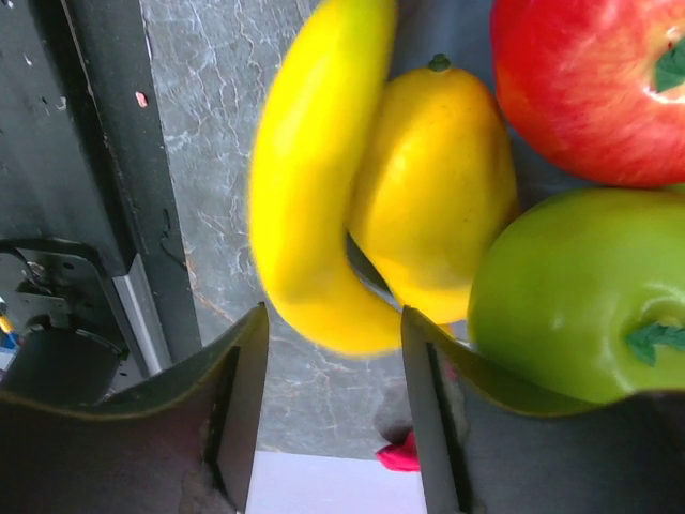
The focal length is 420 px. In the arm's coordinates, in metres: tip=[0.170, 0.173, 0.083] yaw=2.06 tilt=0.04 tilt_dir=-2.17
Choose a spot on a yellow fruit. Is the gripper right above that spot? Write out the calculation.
Yellow fruit: pixel (434, 200)
Where the gripper would land: (335, 316)
Error right in the image ~ 0.029 m
Error up in the image ~ 0.044 m
Image right, in the arm's axes = (cos(yaw), sin(yaw)) = (cos(2.06), sin(2.06)) = (-0.470, 0.883)
Image up, in the arm's axes = (-sin(yaw), cos(yaw)) = (-0.883, -0.470)
Move = error right * image right + error up * image up = 0.029 * (-0.470, 0.883) + 0.044 * (-0.883, -0.470) = (-0.052, 0.005) m
New position = tip + move = (0.170, 0.173) + (-0.052, 0.005) = (0.118, 0.178) m
Distance to move = sqrt((-0.052)**2 + 0.005**2) = 0.052 m
Lined up (within 0.02 m)? 0.052 >= 0.02, so no
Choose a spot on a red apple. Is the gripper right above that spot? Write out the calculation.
Red apple: pixel (591, 70)
Where the gripper would land: (335, 316)
Error right in the image ~ 0.052 m
Error up in the image ~ 0.089 m
Image right, in the arm's axes = (cos(yaw), sin(yaw)) = (cos(2.06), sin(2.06)) = (-0.470, 0.883)
Image up, in the arm's axes = (-sin(yaw), cos(yaw)) = (-0.883, -0.470)
Move = error right * image right + error up * image up = 0.052 * (-0.470, 0.883) + 0.089 * (-0.883, -0.470) = (-0.103, 0.004) m
New position = tip + move = (0.170, 0.173) + (-0.103, 0.004) = (0.067, 0.177) m
Distance to move = sqrt((-0.103)**2 + 0.004**2) = 0.103 m
Lined up (within 0.02 m)? 0.103 >= 0.02, so no
